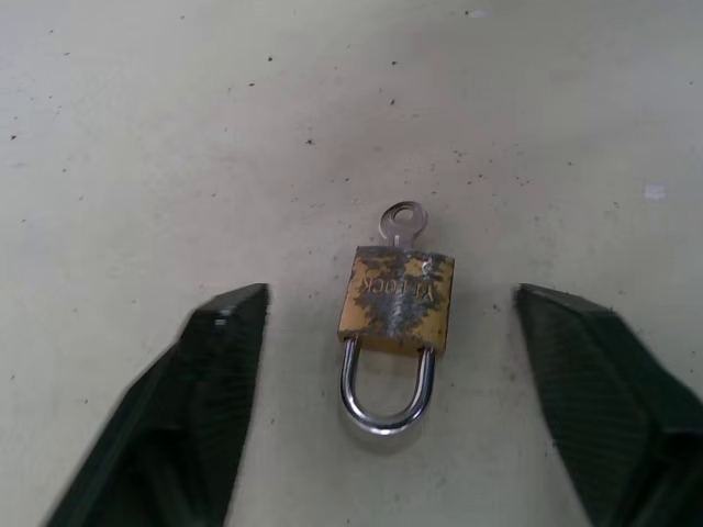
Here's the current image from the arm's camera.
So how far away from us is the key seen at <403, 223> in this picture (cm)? 10.9
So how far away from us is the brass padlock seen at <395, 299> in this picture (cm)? 9.1
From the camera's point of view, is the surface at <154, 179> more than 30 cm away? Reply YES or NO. NO
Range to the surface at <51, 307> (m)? 0.107
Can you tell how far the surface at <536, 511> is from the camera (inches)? 3.1
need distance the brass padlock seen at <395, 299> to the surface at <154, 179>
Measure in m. 0.082
